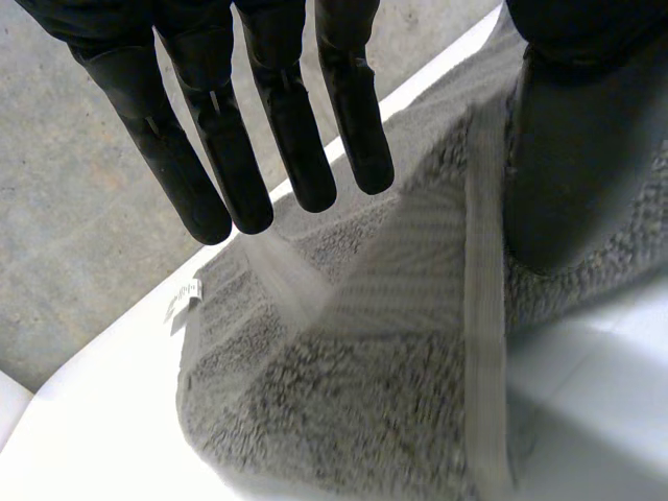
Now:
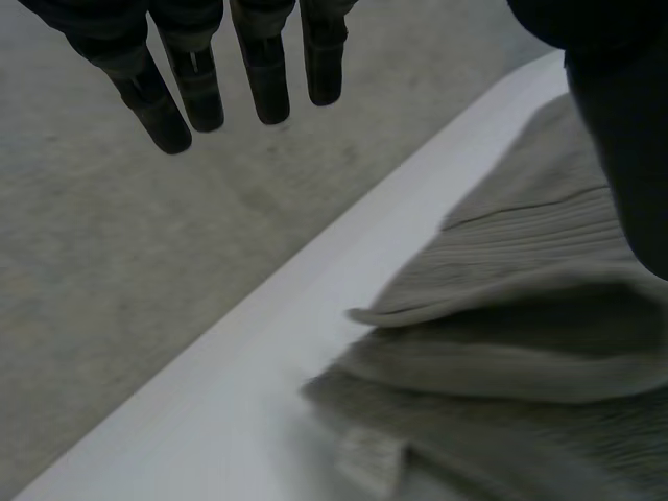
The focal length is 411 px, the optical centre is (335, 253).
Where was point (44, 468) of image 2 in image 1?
[134, 302]
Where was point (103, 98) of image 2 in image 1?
out of view
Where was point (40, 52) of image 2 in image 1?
out of view
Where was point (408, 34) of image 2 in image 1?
out of view
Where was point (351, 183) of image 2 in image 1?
[411, 51]
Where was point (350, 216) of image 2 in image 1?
[411, 82]
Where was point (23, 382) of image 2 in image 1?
[111, 224]
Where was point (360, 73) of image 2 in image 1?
out of view
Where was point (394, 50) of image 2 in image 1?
out of view
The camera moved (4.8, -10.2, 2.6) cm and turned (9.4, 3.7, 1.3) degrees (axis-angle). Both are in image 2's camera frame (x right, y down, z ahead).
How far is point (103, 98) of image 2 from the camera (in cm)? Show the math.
Same point in image 1: out of view, so can't triangulate
Estimated depth ≈ 53.0 cm
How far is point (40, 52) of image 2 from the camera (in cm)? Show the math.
Same point in image 1: out of view, so can't triangulate
Estimated depth ≈ 49.9 cm
